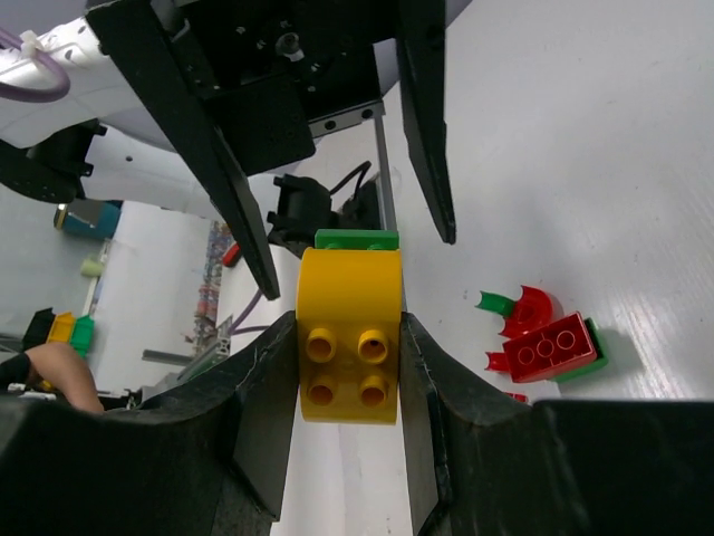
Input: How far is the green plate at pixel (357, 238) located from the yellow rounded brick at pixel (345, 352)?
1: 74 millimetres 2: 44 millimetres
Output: 2
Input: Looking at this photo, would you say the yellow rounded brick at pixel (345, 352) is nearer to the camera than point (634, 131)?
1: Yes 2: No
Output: 1
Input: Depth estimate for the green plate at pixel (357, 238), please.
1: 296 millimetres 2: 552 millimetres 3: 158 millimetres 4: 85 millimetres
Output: 3
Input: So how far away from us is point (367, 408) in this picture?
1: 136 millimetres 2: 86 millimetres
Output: 1
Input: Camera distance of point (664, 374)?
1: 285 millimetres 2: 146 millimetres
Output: 1
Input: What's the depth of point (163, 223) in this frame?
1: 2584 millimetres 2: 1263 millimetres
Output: 1
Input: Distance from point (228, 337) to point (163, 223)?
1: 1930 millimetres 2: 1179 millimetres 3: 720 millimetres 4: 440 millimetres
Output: 1
